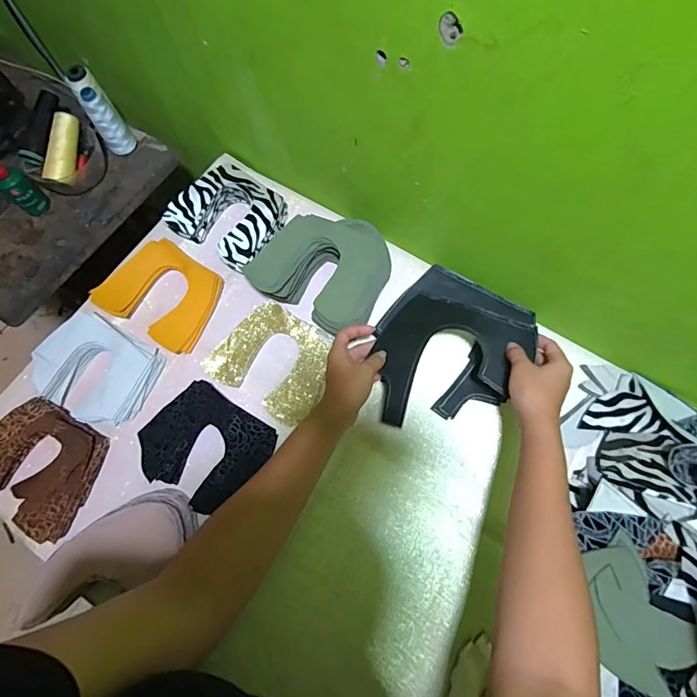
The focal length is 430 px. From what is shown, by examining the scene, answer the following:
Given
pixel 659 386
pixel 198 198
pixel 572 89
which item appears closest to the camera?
pixel 572 89

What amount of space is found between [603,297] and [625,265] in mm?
67

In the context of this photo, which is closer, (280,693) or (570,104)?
(570,104)

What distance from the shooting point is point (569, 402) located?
0.566 meters

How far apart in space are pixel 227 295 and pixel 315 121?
278 mm

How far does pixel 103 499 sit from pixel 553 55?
0.663m

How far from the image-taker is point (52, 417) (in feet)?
1.843

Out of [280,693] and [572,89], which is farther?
[280,693]

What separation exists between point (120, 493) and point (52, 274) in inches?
14.49

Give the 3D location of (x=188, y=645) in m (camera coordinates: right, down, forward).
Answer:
(-0.121, 0.222, 0.333)

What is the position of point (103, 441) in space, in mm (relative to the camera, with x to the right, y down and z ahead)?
(-325, 122, 564)

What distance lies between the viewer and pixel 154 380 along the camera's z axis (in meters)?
0.589

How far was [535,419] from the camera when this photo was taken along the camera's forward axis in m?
0.436

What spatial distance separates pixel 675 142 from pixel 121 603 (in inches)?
20.05

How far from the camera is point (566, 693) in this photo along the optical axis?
0.980ft

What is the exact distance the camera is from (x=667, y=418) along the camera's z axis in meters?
0.516

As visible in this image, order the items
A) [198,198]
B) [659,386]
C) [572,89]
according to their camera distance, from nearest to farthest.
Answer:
[572,89]
[659,386]
[198,198]

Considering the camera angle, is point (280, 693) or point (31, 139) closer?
point (280, 693)

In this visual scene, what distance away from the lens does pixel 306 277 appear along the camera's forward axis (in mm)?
610

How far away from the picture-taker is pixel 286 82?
1.597ft

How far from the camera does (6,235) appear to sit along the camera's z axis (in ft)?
2.237

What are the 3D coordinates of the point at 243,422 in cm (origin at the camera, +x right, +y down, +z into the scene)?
(-13.1, 9.0, 53.4)

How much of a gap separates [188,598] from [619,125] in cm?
48.5
